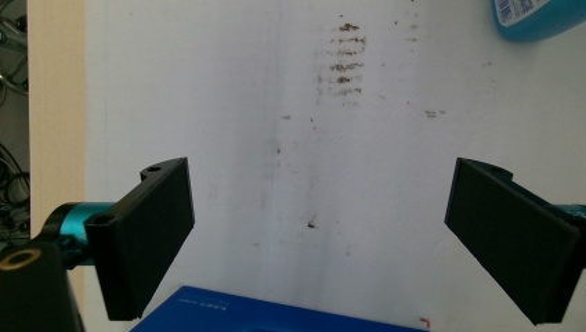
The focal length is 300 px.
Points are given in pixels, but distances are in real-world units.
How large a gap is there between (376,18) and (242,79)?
13.1 centimetres

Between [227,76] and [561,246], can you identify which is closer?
[561,246]

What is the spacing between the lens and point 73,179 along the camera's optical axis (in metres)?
0.336

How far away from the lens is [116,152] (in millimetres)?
313

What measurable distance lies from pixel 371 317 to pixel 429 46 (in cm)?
24.9

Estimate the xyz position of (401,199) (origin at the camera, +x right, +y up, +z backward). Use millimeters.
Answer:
(97, -30, -267)

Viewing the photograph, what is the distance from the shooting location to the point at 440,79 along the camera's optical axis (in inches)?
9.97

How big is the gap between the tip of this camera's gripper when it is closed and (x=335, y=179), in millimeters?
165

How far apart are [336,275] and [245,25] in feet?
0.819

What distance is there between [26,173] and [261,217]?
1.317 metres

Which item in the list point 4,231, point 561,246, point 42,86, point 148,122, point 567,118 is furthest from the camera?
point 4,231

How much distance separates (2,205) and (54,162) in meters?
1.215

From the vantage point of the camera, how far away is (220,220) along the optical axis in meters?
0.299

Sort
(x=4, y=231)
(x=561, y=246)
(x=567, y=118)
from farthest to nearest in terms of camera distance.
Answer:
(x=4, y=231), (x=567, y=118), (x=561, y=246)

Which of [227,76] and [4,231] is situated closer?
[227,76]

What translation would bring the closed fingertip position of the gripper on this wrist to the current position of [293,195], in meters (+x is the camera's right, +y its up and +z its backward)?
(-0.009, -0.021, -0.171)

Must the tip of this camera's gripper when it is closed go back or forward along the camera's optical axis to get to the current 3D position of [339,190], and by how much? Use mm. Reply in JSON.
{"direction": "forward", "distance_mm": 163}

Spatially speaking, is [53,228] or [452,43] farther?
[452,43]

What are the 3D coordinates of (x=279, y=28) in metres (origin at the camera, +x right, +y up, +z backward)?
(-0.012, 0.125, -0.273)

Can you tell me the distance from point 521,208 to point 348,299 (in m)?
0.239

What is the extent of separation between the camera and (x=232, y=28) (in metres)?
0.280

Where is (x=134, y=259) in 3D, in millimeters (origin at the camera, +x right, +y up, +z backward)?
(-38, -22, -72)

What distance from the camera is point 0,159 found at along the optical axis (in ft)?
3.806

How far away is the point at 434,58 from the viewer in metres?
0.252

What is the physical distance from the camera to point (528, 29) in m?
0.213

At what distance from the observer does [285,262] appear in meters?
0.291

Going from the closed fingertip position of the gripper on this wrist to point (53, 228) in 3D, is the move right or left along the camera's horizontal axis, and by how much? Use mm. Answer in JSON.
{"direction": "left", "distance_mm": 69}
